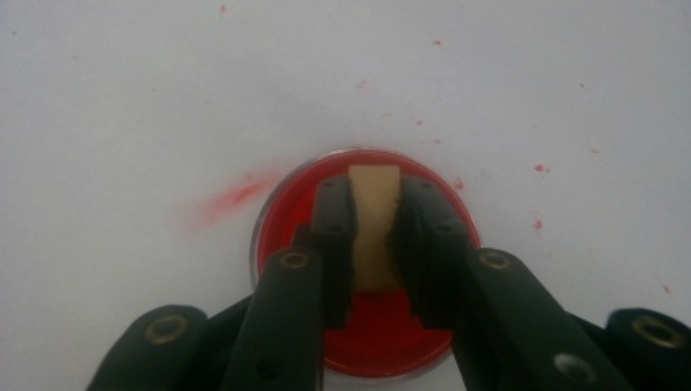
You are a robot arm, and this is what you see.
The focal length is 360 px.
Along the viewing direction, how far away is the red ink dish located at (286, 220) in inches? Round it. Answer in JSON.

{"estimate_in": 5}

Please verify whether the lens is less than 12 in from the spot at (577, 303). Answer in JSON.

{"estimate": true}

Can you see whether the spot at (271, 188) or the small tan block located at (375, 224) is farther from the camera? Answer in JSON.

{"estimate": "spot at (271, 188)"}

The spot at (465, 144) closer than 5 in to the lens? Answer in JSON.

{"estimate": false}

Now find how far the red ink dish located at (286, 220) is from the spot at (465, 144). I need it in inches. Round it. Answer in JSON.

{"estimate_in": 3}

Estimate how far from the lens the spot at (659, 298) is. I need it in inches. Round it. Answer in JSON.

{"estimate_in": 6}

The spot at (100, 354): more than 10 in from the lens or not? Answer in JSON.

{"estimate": false}

